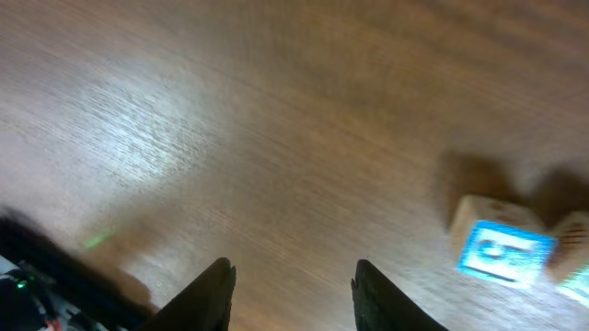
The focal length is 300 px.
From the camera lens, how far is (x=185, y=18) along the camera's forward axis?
0.19 metres

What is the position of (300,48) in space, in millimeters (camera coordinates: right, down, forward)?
(5, -67, 172)

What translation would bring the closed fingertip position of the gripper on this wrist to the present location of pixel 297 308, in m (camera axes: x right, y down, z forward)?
(0.005, 0.075, 0.131)

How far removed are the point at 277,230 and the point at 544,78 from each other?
17.2cm

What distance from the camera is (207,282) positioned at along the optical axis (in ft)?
0.24

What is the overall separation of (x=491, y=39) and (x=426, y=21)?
0.03 metres

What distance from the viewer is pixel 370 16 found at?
0.512ft

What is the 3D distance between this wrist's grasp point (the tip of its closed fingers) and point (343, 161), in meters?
0.10

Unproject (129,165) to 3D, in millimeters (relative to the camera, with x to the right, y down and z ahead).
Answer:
(-133, 1, 243)

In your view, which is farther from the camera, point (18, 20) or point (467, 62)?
point (18, 20)

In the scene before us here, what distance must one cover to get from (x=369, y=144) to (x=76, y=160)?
9.95 inches

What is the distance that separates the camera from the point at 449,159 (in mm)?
162

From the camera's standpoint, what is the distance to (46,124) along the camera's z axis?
263mm

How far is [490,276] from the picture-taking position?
5.56 inches

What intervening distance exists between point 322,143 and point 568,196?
12.8 centimetres

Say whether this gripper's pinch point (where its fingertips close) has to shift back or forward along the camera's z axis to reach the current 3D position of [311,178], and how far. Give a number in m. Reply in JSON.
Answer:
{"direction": "forward", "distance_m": 0.098}

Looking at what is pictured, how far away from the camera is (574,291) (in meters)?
0.13

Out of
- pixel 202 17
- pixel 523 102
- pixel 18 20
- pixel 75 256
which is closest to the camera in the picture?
pixel 523 102

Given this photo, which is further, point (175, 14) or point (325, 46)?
point (175, 14)

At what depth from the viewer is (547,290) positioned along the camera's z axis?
164 millimetres

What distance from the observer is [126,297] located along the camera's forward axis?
296mm

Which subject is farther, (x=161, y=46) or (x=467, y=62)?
(x=161, y=46)

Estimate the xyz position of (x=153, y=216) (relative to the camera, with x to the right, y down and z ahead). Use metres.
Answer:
(-0.117, 0.044, 0.250)

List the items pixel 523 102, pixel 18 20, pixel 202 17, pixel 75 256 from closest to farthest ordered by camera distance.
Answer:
pixel 523 102
pixel 202 17
pixel 18 20
pixel 75 256

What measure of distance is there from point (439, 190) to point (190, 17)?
185mm

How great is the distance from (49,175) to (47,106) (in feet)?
0.23

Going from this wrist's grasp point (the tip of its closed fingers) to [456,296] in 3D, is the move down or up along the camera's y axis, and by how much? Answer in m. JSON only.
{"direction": "down", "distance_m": 0.047}
